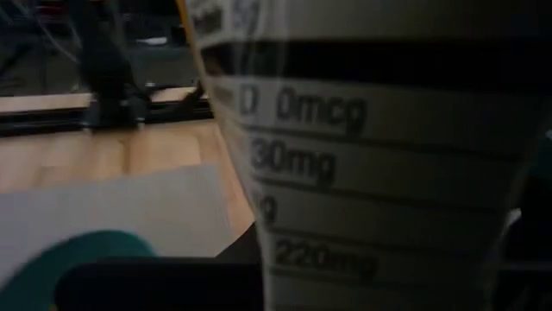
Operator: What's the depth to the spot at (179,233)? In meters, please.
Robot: 0.432 m
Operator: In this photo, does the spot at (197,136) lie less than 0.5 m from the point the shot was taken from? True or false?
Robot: false
